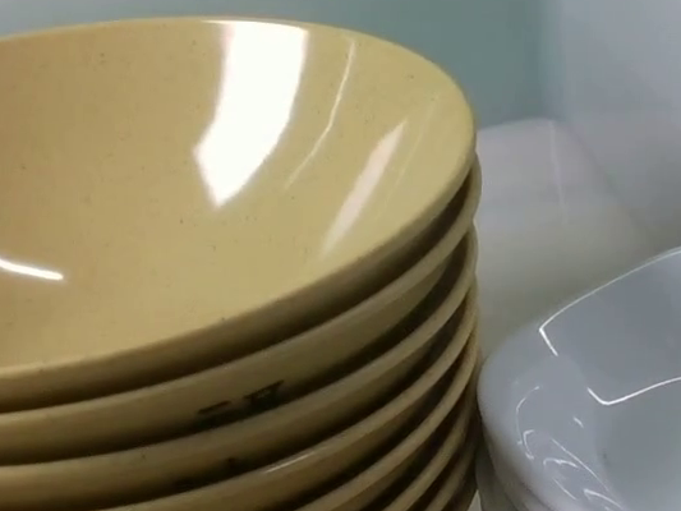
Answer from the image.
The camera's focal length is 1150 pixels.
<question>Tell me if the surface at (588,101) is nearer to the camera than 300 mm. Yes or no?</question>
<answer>no</answer>
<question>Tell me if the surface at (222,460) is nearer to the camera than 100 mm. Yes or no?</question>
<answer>no</answer>
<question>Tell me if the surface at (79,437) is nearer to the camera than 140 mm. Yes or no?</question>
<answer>no</answer>
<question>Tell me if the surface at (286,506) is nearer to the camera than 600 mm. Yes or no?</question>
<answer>yes</answer>
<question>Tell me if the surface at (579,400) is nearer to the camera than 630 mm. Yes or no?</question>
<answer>yes</answer>
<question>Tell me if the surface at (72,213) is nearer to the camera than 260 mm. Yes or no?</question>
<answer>no</answer>
